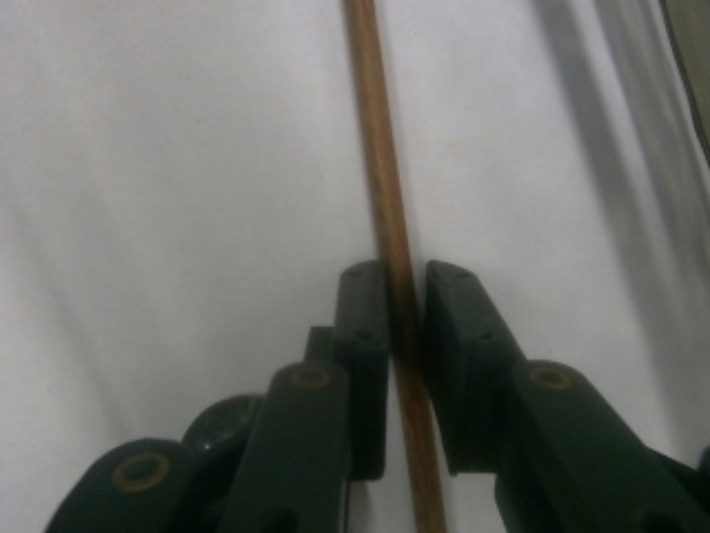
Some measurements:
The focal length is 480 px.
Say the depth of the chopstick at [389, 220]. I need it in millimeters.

about 106 millimeters

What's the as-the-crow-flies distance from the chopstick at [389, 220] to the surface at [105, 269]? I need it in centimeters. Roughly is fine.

about 6 centimeters

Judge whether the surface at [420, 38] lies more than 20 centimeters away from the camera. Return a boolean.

false

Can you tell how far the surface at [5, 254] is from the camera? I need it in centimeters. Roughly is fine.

about 11 centimeters

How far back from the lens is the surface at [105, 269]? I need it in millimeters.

about 109 millimeters

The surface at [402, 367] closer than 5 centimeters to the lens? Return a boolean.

false

